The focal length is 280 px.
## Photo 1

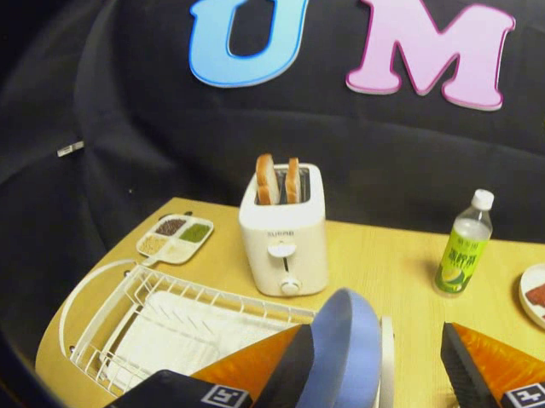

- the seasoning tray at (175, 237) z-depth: 575 millimeters
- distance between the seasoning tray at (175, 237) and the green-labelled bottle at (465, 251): 542 millimeters
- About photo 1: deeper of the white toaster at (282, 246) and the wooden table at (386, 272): the wooden table
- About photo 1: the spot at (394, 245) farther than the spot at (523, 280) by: 180 millimeters
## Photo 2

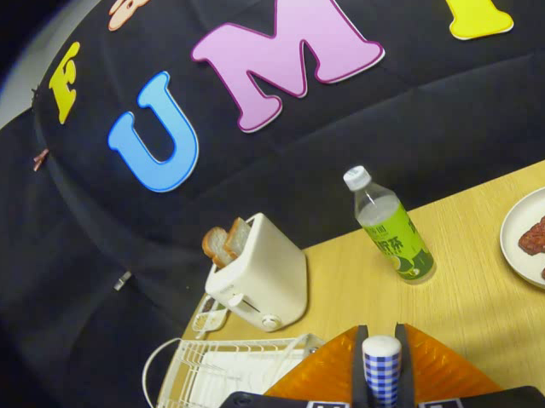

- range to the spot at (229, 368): 458 millimeters
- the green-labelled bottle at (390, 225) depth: 295 millimeters
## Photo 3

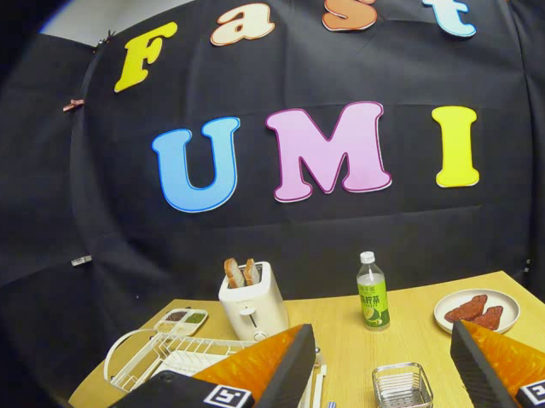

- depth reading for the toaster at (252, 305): 533 millimeters
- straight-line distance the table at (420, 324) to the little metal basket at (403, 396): 234 millimeters
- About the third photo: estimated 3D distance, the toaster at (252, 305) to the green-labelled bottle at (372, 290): 243 millimeters
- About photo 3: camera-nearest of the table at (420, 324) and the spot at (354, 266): the table at (420, 324)
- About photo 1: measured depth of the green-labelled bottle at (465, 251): 302 millimeters
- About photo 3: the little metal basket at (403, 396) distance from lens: 298 millimeters
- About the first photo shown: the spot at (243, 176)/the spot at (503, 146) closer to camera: the spot at (503, 146)
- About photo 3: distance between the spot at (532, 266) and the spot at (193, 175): 1258 millimeters
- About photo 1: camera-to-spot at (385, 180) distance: 570 millimeters
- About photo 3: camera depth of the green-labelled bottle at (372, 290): 494 millimeters
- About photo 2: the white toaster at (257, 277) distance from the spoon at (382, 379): 349 millimeters
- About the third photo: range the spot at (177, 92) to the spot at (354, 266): 864 millimeters
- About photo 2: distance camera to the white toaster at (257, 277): 411 millimeters
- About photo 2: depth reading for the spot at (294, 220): 678 millimeters
